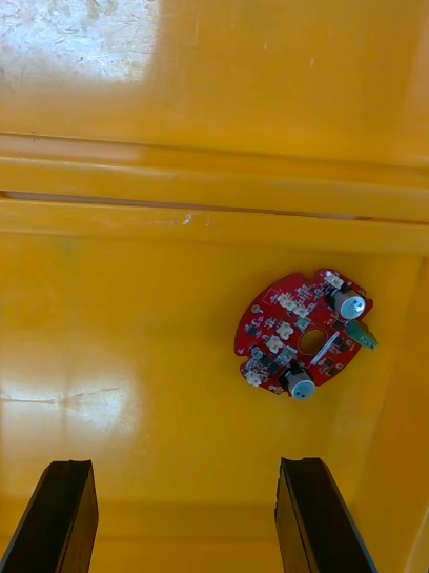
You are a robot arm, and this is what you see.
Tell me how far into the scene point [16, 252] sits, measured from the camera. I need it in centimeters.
24.2 centimeters.
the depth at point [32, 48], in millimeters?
204 millimeters.
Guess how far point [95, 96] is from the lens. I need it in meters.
0.215 meters.
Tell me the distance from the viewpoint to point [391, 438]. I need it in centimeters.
30.3 centimeters.
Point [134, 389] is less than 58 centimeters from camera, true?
Yes.
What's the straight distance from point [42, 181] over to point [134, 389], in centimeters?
16.4 centimeters.
